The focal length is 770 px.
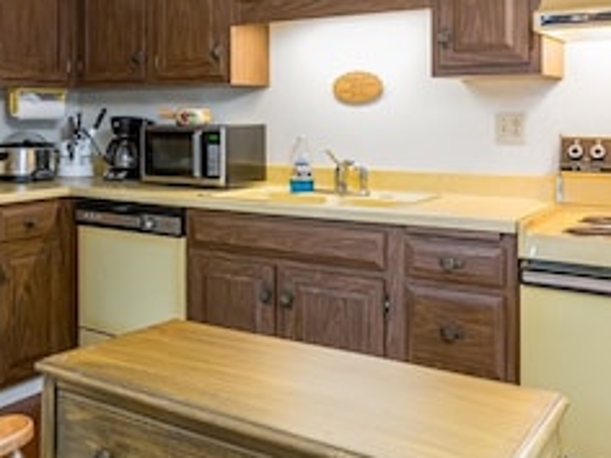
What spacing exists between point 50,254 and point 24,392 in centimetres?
64

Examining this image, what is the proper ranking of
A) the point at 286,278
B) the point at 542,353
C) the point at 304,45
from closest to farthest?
the point at 542,353 → the point at 286,278 → the point at 304,45

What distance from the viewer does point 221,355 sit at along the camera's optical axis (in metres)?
1.62

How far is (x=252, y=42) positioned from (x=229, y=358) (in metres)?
2.34

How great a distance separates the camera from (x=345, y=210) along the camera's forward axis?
293 centimetres

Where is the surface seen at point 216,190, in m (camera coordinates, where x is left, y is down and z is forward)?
(0.42, -0.19, 3.50)

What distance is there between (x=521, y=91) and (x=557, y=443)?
203 centimetres

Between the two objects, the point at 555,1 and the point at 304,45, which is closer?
the point at 555,1

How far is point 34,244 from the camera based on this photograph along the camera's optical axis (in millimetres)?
3475

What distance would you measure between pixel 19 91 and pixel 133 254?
44.9 inches

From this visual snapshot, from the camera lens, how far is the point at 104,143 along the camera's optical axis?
4.27 metres

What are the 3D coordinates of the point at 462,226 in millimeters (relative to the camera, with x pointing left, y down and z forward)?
(-526, -26, 2733)

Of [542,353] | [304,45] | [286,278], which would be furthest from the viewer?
[304,45]

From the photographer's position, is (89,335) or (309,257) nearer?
(309,257)

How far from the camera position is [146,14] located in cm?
369

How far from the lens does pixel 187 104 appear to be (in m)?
4.03

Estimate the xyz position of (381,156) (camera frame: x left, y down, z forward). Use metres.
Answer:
(-0.34, -0.35, 3.56)

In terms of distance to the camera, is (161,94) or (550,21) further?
(161,94)

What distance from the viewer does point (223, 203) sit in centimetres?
318

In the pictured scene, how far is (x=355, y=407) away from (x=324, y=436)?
13 centimetres

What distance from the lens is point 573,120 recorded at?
312 centimetres

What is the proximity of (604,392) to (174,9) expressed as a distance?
243 cm

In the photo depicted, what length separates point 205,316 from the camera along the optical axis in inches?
131
